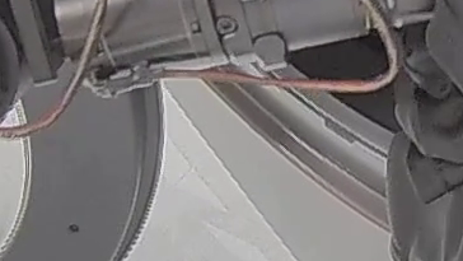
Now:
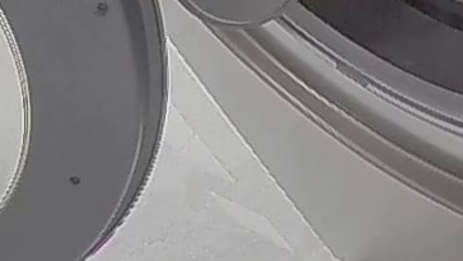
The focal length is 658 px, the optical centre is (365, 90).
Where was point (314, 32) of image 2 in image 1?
[304, 89]
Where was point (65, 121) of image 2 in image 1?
[65, 168]
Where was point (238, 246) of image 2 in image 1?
out of view
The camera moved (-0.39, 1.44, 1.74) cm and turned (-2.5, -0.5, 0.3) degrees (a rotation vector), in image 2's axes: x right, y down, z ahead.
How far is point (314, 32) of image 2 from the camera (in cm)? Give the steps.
In image 1: (304, 89)
Lens distortion: small
With the camera's turn undone = (304, 89) rotated by (2.5, 0.5, -0.3) degrees = (310, 61)
Disparity in y = 61 - 32 = 29 px
Pixels from centre = 61 - 90 = -29 px
Depth = (focal length * move down - pixels from centre * move ahead) / disparity = (658 * 1.44 - (-29) * 1.74) / 29 = (947.52 - (-50.46)) / 29 = 997.98 / 29 = 34.4 cm
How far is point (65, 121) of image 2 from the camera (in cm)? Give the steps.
In image 1: (65, 168)
Lens distortion: too large to triangulate
Estimated depth ≈ 38.1 cm
